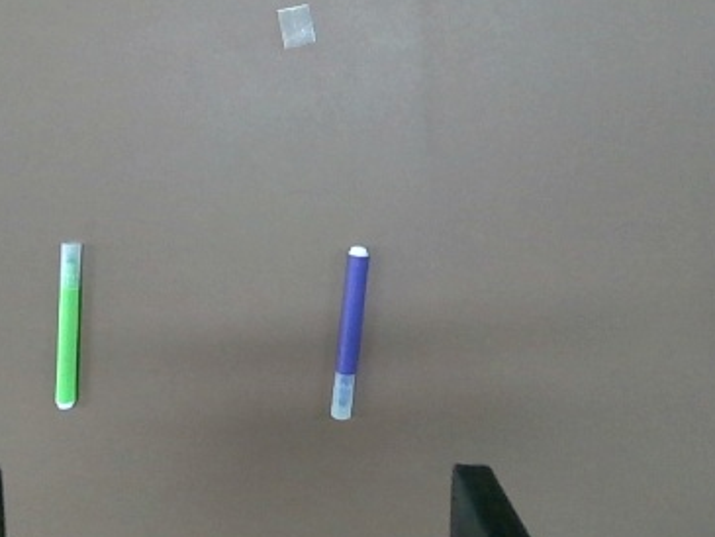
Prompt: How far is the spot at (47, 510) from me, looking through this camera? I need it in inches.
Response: approximately 24.0 inches

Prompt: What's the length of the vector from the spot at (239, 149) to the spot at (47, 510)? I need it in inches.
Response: approximately 13.0 inches

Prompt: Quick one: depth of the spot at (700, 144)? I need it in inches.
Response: approximately 22.5 inches

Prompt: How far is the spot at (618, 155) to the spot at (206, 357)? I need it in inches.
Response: approximately 13.5 inches

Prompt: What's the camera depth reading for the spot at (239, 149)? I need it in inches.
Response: approximately 22.4 inches

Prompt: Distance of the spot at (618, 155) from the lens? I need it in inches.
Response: approximately 22.5 inches

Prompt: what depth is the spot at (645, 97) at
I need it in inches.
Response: approximately 22.3 inches

